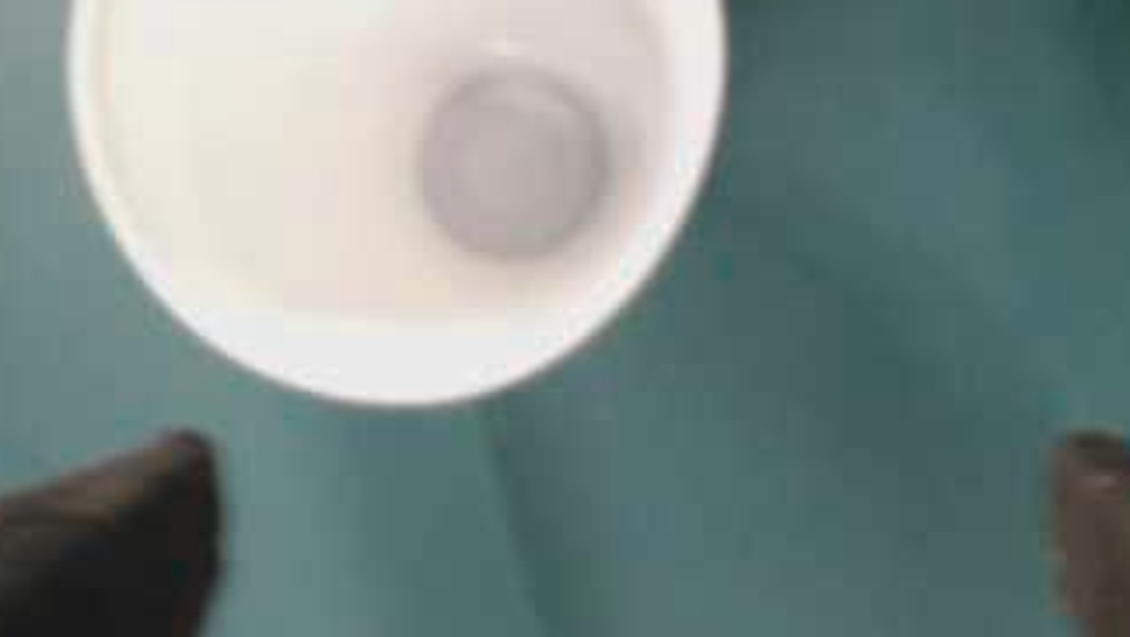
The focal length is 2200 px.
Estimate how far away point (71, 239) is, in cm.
34.1
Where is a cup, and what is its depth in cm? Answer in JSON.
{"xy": [400, 61], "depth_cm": 32.1}
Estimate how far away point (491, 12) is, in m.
0.320
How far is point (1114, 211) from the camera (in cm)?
32.5
